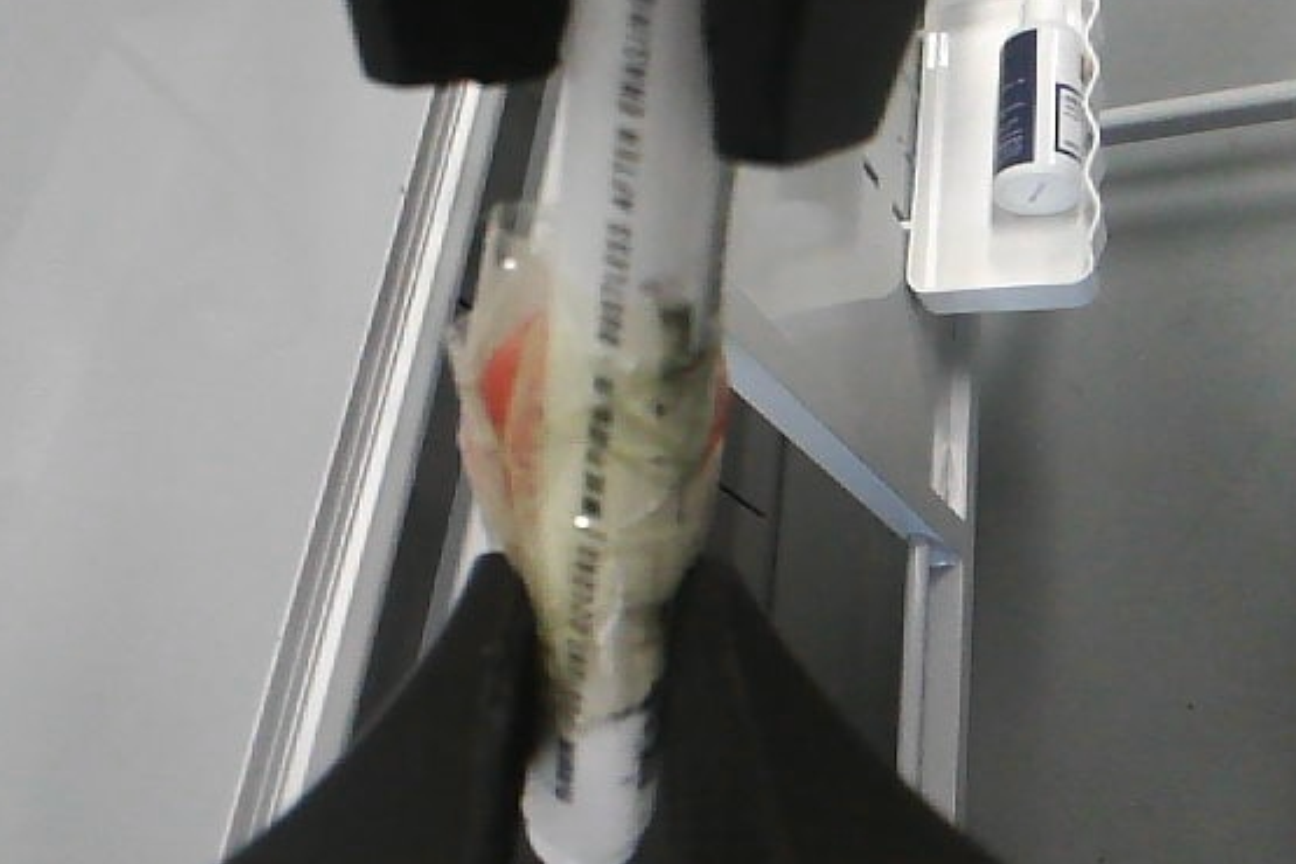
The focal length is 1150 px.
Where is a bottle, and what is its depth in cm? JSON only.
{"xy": [1040, 106], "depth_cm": 55.1}
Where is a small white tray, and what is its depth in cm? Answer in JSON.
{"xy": [1005, 246], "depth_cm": 55.3}
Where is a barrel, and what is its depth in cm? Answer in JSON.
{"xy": [619, 267], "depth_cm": 8.7}
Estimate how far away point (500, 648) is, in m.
0.091
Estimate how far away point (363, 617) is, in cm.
21.1
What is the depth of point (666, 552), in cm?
9.9
